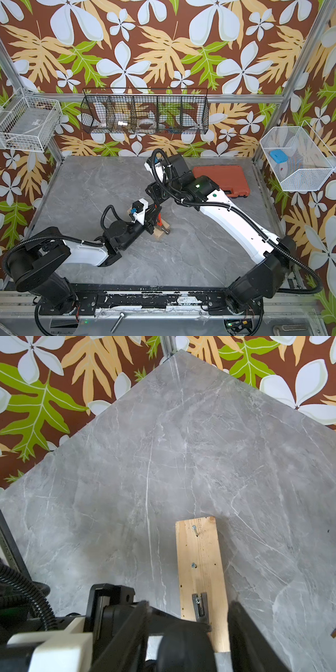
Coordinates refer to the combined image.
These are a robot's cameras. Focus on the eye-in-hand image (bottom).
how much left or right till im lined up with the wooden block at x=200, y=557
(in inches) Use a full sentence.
Taken left-right from the claw, the wooden block at x=200, y=557 is located 0.8 inches to the right.
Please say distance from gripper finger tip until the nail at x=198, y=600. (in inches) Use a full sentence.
From the fingertips, the distance to the nail at x=198, y=600 comes to 9.1 inches.
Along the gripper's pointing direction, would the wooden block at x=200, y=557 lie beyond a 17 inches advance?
No
